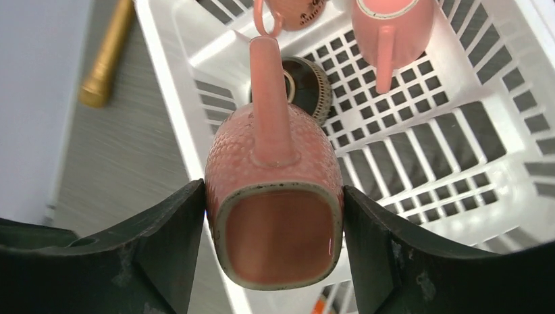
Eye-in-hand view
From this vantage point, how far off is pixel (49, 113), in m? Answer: Roughly 0.630 meters
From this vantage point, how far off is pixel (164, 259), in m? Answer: Roughly 0.093 meters
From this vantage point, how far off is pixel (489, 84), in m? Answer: Roughly 0.290 meters
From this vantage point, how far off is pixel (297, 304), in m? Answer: Roughly 0.316 meters
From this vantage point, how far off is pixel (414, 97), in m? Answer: Roughly 0.342 meters
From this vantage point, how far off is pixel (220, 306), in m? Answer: Roughly 0.456 meters
